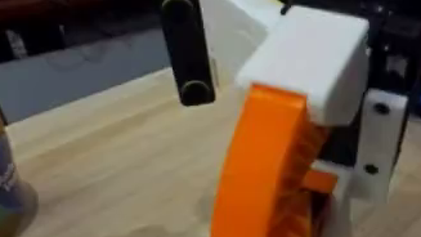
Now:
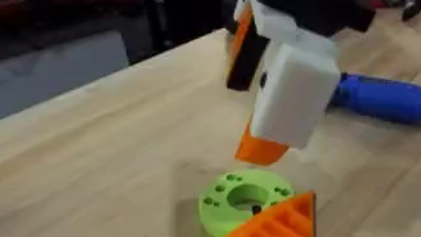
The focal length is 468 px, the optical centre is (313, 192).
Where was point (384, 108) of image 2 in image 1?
out of view
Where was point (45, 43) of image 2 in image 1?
[116, 31]
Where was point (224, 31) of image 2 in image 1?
hidden
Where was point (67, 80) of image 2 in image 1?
[133, 68]
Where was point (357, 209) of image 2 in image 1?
[407, 210]
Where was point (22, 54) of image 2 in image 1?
[94, 41]
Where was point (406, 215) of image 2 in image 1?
out of view
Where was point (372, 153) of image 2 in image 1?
out of view
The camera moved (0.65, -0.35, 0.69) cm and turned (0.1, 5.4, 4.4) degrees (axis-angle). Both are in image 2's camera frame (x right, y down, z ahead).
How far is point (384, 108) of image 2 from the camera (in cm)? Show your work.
In image 1: out of view, so can't triangulate
Estimated depth ≈ 56.1 cm
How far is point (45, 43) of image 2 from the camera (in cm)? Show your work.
In image 1: (116, 31)
Lens distortion: small
With the camera's turn undone = (116, 31) rotated by (-0.1, -5.4, -4.4) degrees = (49, 42)
Shift in x = 49 - 45 = 4 px, too small to triangulate
Estimated depth ≈ 138.8 cm
